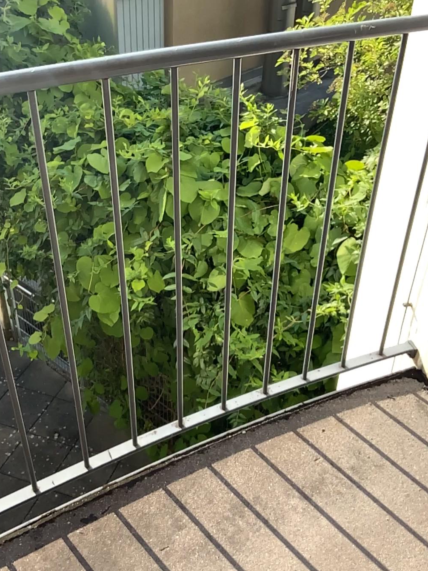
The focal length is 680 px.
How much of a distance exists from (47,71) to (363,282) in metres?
1.52

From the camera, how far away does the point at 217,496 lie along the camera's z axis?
1658 mm

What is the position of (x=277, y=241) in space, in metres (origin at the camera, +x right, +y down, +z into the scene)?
(0.20, -0.14, 2.13)

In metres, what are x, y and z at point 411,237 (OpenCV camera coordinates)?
(0.58, -0.14, 1.99)

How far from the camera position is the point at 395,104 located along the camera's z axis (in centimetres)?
204

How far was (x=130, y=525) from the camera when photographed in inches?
62.7

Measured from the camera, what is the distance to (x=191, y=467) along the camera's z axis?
1.72 m

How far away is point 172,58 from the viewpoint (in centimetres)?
117

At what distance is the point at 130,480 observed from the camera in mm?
1690

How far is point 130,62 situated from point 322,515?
3.66ft

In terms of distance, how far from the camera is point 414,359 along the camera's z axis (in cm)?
203

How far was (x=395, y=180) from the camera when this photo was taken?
2071mm

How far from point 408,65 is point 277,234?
0.62m

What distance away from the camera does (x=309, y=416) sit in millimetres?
1858

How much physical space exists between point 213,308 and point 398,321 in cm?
202

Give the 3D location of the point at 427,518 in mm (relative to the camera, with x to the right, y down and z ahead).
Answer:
(511, 558, 1630)

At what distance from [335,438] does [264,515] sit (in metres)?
0.30
